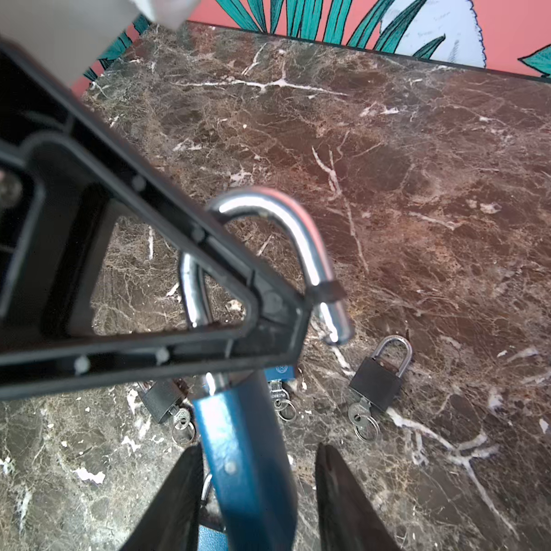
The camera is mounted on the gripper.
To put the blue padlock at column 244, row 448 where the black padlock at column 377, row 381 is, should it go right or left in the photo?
Right
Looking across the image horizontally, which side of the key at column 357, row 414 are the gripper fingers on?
Left
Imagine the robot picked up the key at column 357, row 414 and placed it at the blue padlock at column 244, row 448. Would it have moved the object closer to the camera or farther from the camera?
Closer
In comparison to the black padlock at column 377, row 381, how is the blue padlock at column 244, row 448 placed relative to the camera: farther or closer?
Closer
